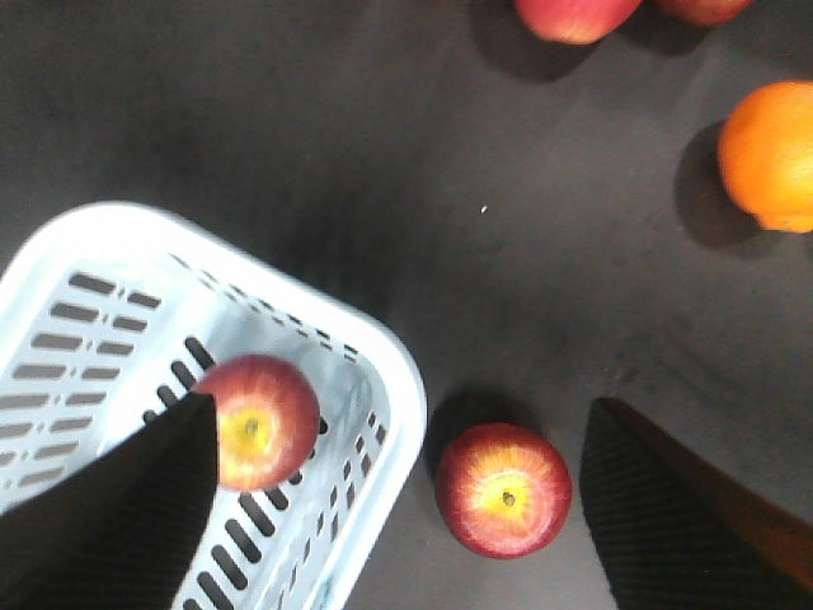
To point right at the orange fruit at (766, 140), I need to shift 8.7 inches to the right and 0.5 inches up.
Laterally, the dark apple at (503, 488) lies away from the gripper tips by 2.2 inches to the right.
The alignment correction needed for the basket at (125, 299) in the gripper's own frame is 6.0 inches to the left and 2.4 inches down.
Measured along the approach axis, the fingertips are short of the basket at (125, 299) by 8.6 inches.
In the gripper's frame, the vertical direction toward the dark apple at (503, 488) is down.
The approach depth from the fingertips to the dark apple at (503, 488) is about 7.4 inches.
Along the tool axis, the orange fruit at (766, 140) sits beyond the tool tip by 11.5 inches.
